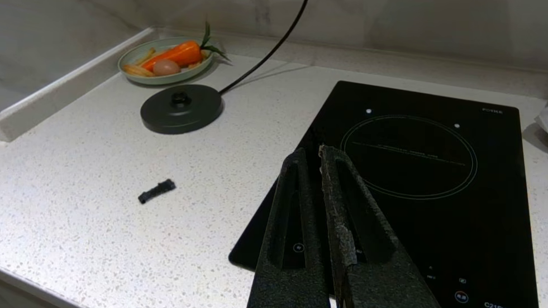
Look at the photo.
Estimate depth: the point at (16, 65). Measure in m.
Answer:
~0.612 m
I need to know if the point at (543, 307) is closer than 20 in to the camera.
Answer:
Yes
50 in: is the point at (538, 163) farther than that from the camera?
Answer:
No
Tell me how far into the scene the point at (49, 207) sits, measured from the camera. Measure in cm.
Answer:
~48.5 cm
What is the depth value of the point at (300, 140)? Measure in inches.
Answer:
~21.9 in
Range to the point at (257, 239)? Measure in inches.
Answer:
~16.3 in
